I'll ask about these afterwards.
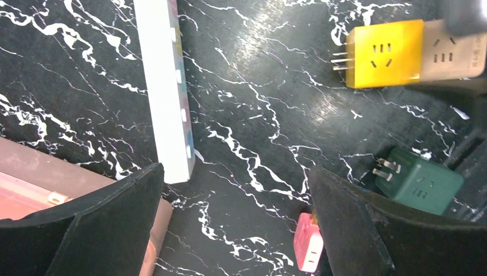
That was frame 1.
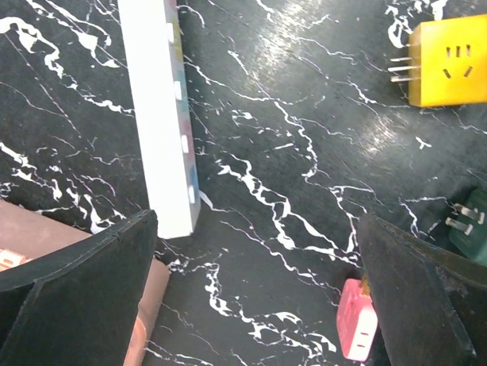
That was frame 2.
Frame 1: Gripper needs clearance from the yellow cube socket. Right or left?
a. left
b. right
a. left
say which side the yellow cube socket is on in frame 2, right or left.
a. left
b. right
b. right
